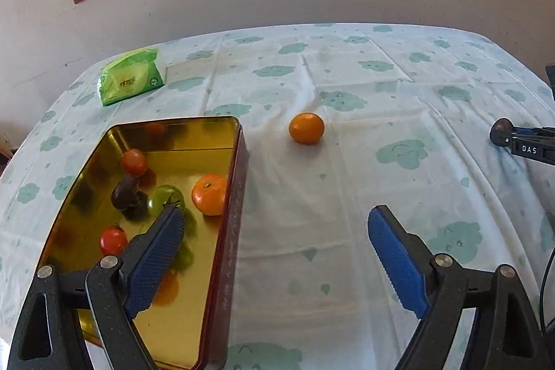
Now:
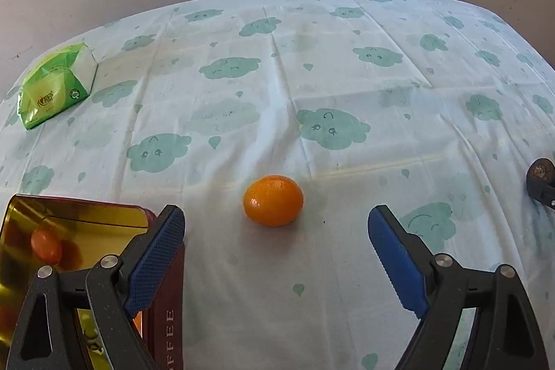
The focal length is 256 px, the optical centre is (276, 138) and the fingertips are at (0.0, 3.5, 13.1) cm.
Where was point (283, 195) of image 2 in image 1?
[312, 122]
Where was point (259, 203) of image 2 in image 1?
[298, 127]
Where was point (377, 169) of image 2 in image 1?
[371, 121]
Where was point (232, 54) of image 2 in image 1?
[275, 64]
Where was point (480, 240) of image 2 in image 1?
[448, 163]
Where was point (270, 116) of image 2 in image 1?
[303, 94]
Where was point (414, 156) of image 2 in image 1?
[397, 116]
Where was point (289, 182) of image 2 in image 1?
[316, 116]
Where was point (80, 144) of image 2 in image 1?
[161, 111]
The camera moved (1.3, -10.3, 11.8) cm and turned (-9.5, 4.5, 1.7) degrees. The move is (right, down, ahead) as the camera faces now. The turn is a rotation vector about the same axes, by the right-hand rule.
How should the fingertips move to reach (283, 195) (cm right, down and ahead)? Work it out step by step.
In image 1: (312, 122)
Lens distortion: small
Without the rotation = (312, 122) rotated by (9.5, -4.5, -1.7) degrees = (291, 78)
Shift in y = 78 - 195 = -117 px
Pixels from centre = 78 - 138 = -60 px
Depth = (focal length · move down - pixels from centre · move ahead) / shift = (256 · (-10.3) - (-60) · 11.8) / (-117) = (-2636.8 - (-708)) / (-117) = -1928.8 / (-117) = 16.5 cm
Right of the camera = (x - centre x) · depth / focal length = (283 - 276) · 16.5 / 256 = 0.5 cm
Down from the camera = (y - centre y) · depth / focal length = (195 - 138) · 16.5 / 256 = 3.7 cm
Offset = (right, down, depth) - fingertips = (0.5, 3.7, 16.5) - (0.0, 3.5, 13.1) = (0.5, 0.2, 3.4) cm
Between the fingers? no
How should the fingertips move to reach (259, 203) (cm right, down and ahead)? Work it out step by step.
In image 1: (298, 127)
Lens distortion: small
Without the rotation = (298, 127) rotated by (9.5, -4.5, -1.7) degrees = (277, 84)
Shift in y = 84 - 203 = -119 px
Pixels from centre = 84 - 138 = -54 px
Depth = (focal length · move down - pixels from centre · move ahead) / shift = (256 · (-10.3) - (-54) · 11.8) / (-119) = (-2636.8 - (-637.2)) / (-119) = -1999.6 / (-119) = 16.8 cm
Right of the camera ≈ -1.2 cm
Down from the camera ≈ 4.4 cm
Offset = (right, down, depth) - fingertips = (-1.2, 4.4, 16.8) - (0.0, 3.5, 13.1) = (-1.2, 0.9, 3.7) cm
Between the fingers? no
